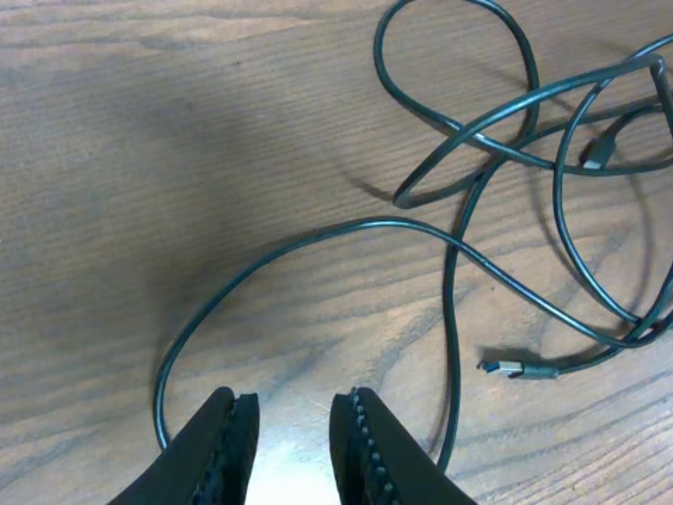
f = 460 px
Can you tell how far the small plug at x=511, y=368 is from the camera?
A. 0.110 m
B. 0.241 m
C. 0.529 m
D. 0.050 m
B
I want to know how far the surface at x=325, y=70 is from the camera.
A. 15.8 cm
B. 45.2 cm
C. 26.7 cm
C
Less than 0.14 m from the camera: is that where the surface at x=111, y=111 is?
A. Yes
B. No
B
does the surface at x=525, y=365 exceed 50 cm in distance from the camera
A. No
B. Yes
A
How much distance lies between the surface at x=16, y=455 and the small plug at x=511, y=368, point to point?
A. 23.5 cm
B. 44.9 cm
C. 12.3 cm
A
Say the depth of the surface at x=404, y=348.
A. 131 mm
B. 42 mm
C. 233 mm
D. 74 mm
C
